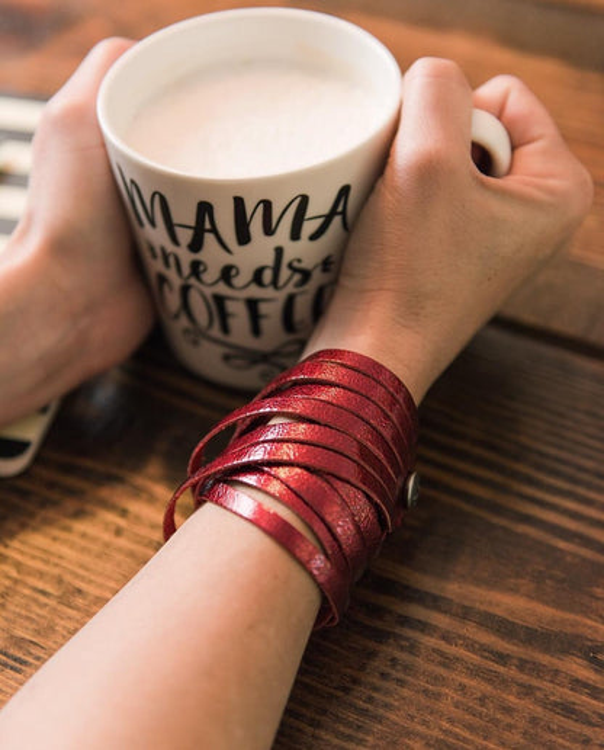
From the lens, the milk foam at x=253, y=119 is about 35.1 centimeters away.
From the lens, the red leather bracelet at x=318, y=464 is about 30.6 centimeters away.
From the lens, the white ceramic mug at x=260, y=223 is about 32.3 centimeters away.
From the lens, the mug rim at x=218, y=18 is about 36.0 centimeters away.
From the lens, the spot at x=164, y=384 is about 39.5 centimeters away.
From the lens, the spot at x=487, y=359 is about 40.0 centimeters away.
